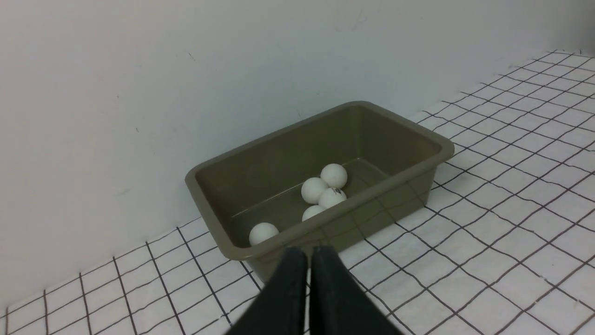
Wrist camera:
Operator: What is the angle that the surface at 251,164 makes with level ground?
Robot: 81°
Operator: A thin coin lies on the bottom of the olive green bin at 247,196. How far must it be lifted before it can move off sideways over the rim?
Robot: 86 mm
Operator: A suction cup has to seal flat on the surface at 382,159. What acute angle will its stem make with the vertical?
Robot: 78°
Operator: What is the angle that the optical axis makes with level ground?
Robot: 32°
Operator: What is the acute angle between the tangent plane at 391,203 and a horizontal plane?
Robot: 76°
